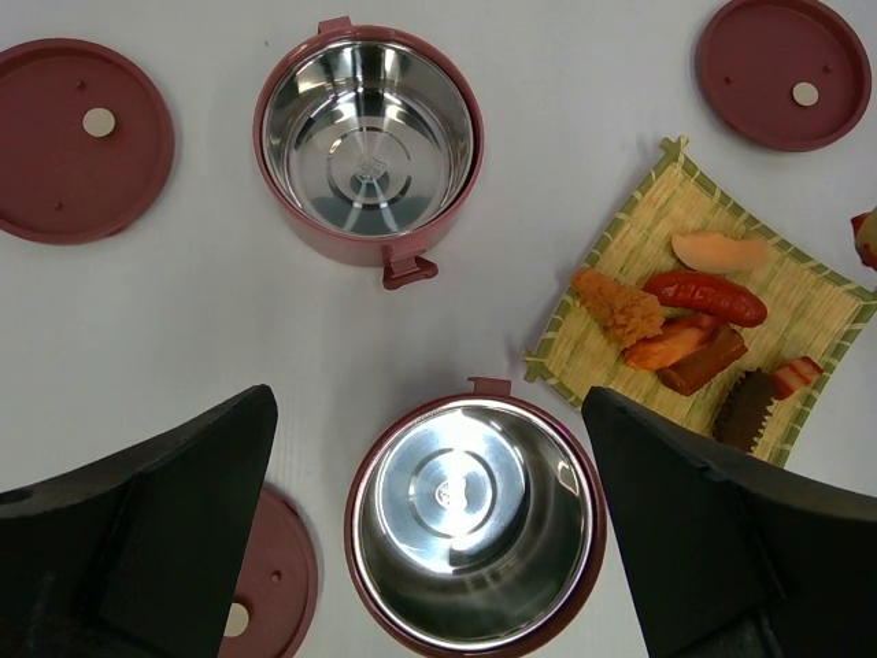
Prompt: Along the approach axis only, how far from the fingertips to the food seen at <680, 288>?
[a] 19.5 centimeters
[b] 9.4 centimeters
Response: [a] 19.5 centimeters

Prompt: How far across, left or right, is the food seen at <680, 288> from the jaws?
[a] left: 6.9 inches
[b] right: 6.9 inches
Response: [b] right: 6.9 inches

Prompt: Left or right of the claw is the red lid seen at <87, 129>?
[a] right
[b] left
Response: [b] left

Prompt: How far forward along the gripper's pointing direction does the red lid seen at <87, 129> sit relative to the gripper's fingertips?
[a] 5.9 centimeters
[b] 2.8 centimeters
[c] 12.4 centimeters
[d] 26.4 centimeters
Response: [d] 26.4 centimeters

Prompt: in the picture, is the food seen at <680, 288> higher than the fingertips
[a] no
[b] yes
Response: [b] yes

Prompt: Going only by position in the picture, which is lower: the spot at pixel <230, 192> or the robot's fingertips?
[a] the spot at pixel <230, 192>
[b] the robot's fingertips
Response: [b] the robot's fingertips

